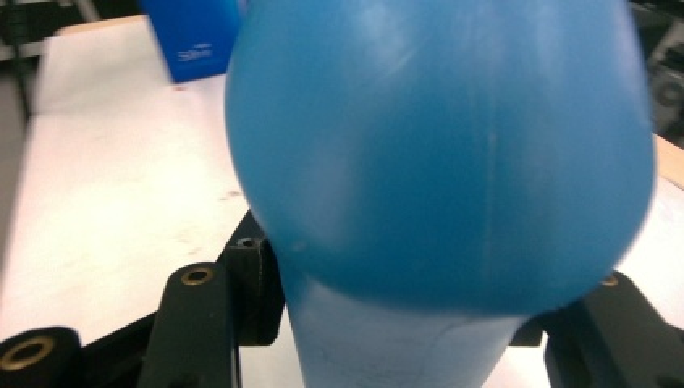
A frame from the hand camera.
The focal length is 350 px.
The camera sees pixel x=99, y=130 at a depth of 35 cm.
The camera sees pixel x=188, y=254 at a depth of 25 cm.
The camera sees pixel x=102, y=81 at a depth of 41 cm.
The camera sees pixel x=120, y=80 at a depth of 41 cm.
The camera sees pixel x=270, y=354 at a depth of 21 cm.
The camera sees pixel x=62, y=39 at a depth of 48 cm.
